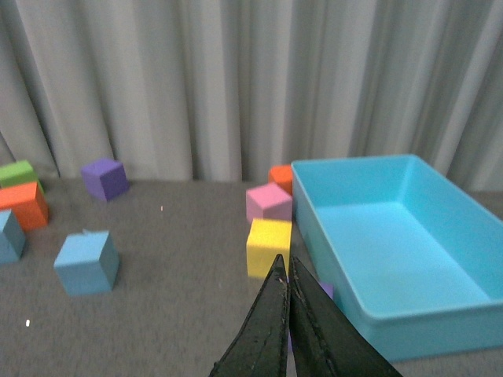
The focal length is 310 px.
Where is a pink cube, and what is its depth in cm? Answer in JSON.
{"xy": [268, 202], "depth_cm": 50.5}
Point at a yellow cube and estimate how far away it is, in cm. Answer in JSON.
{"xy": [269, 237], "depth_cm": 42.4}
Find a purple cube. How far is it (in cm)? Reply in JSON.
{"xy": [105, 181], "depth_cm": 60.7}
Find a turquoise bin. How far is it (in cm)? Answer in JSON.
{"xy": [407, 249], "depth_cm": 49.2}
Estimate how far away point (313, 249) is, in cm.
44.7
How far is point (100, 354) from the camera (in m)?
0.354
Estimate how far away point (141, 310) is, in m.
0.402
